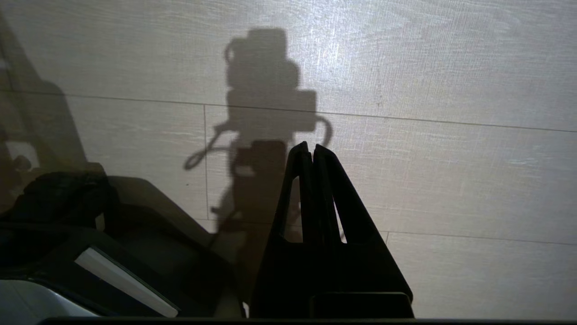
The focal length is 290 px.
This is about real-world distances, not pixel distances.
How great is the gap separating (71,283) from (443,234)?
526mm

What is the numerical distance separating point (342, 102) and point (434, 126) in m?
0.15

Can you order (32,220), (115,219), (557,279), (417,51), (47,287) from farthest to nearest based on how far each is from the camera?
(557,279), (115,219), (417,51), (32,220), (47,287)

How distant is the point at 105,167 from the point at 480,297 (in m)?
0.72

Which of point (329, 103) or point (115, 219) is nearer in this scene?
point (329, 103)

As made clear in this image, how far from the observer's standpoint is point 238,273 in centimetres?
53.9

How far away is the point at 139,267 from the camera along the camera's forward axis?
31.5 centimetres

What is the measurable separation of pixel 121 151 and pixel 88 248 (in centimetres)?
21.2

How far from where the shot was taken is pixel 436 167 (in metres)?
0.46

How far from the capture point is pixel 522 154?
45.3 centimetres

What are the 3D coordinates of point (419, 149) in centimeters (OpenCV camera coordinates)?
(20.1, -2.0, 45.4)

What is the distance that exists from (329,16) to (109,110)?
35.0cm

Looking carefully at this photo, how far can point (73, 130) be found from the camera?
44.8 cm

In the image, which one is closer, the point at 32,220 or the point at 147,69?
the point at 32,220

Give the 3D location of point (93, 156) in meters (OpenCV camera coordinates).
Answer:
(-0.316, -0.009, 0.463)

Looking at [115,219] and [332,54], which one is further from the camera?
[115,219]

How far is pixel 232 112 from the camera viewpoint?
1.435ft

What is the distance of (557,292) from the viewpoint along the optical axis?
1.797ft

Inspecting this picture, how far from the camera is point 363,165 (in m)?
0.46

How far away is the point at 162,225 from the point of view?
0.51 metres

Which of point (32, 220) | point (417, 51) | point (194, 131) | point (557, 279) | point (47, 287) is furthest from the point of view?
point (557, 279)

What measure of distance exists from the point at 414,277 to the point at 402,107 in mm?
322

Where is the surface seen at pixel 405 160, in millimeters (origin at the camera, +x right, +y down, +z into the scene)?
(182, -2, 460)
